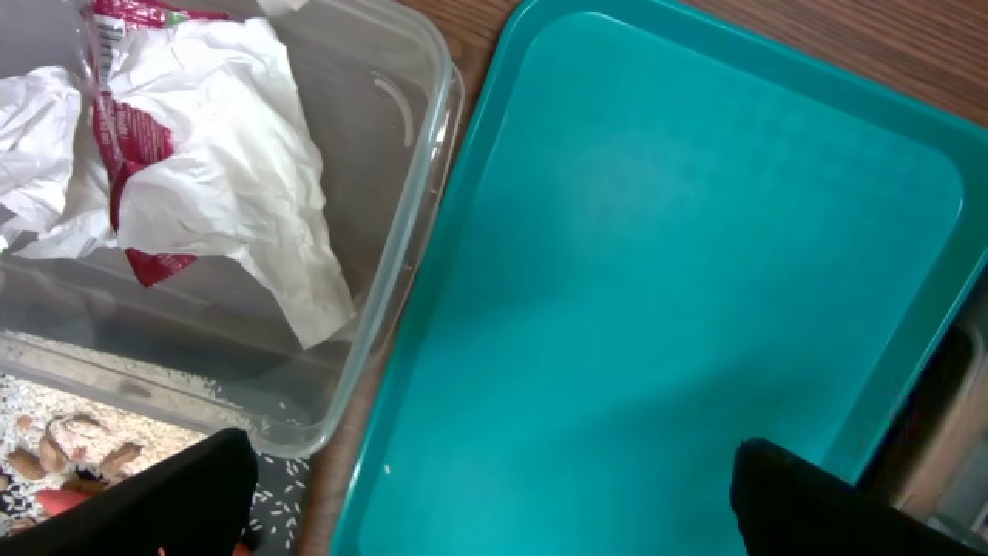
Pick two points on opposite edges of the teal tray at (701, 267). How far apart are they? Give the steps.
Actual span ~ 29.9 cm
Edges: (427, 252), (893, 413)
Apparent span = sqrt((893 - 427)**2 + (413 - 252)**2) = 493 px
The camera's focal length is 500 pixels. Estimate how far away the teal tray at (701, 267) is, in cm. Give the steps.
Depth = focal length * actual span / apparent span = 500 * 29.9 / 493 = 30.3 cm
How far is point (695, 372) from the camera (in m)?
0.314
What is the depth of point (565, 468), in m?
0.329
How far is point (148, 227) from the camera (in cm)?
23.6
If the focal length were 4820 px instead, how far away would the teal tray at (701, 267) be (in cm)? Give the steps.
Depth = focal length * actual span / apparent span = 4820 * 29.9 / 493 = 292.3 cm
